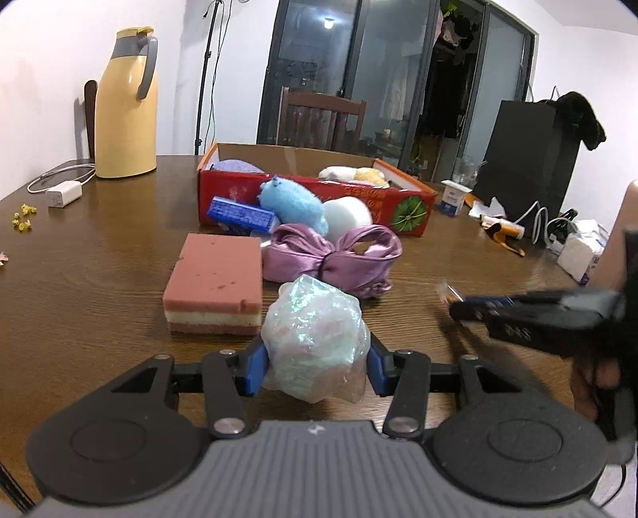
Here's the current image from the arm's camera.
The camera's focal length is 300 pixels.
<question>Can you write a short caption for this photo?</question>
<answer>A robotic gripper grasps an iridescent wrapped object at a cluttered table.</answer>
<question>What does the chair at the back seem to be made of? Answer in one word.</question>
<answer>Wood</answer>
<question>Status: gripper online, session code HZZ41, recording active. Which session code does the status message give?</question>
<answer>The session code is HZZ41.</answer>
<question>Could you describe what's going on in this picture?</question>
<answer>A black gripper with blue pads is holding a shiny, crinkled bundle above a brown surface. Behind it are a red box and an assortment of soft and colourful items, with a yellow jug off to the left. Glass doors and white walls fill the background.</answer>
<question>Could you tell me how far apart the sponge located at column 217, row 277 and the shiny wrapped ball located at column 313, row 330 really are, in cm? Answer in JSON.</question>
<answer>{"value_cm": 11.1}</answer>
